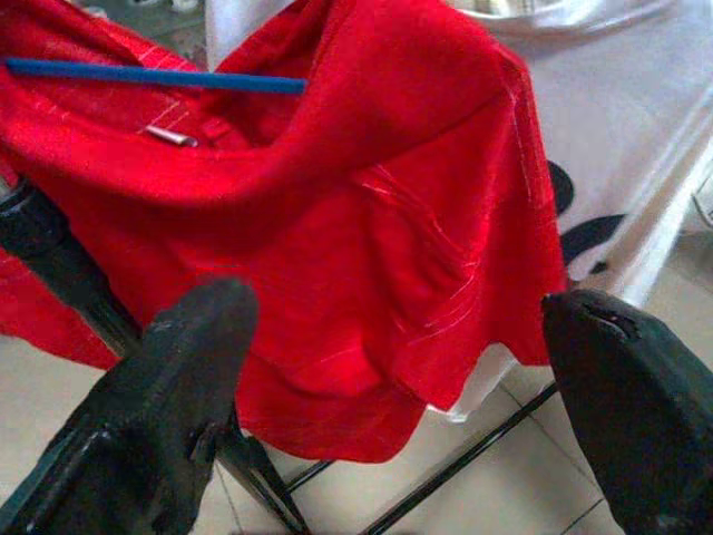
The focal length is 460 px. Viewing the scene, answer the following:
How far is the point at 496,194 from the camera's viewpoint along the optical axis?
0.211 meters

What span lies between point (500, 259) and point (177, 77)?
18.2 centimetres

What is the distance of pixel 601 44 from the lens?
0.230m

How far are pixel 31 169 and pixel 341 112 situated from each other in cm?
14.6

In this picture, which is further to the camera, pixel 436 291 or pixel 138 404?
pixel 436 291

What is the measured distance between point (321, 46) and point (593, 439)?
15.2cm

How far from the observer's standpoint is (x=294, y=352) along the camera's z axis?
329 mm

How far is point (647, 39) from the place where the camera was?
0.743 feet

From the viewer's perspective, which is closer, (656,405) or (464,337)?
(656,405)

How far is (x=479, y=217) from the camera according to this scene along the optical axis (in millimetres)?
213

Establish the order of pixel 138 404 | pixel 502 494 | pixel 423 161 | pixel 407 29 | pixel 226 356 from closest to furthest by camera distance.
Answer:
pixel 138 404, pixel 226 356, pixel 407 29, pixel 423 161, pixel 502 494

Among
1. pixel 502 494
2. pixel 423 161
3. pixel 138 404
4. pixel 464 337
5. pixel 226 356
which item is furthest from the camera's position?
pixel 502 494

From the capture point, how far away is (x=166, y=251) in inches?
9.95

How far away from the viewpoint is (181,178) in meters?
0.195

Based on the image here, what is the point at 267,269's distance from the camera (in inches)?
10.66

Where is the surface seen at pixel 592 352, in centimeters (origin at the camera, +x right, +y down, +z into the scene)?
(4.2, 1.5, 8.1)

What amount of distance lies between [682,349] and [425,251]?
6.73 inches

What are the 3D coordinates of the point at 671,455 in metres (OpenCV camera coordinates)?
(0.043, 0.026, 0.062)

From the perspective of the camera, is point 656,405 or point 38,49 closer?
point 656,405

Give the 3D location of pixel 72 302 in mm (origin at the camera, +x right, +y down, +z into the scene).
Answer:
(-147, 17, 233)

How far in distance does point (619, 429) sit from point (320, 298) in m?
0.228

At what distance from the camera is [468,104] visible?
0.576 ft

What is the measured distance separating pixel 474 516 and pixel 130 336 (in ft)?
2.356
